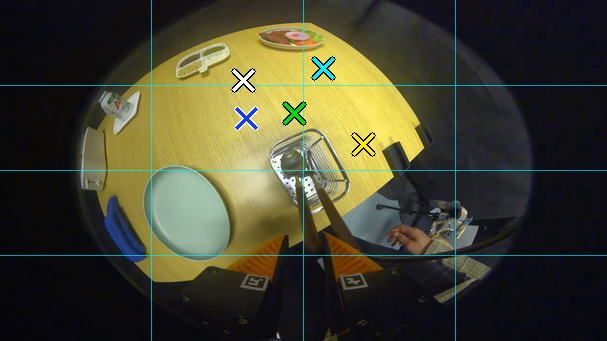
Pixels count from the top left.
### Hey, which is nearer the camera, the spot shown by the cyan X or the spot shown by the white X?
The spot shown by the white X

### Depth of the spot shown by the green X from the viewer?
28.8 cm

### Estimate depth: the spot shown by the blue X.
26.3 cm

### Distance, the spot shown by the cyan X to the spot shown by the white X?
21.2 cm

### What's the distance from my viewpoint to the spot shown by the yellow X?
31.9 cm

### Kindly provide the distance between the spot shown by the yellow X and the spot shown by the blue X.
25.5 cm

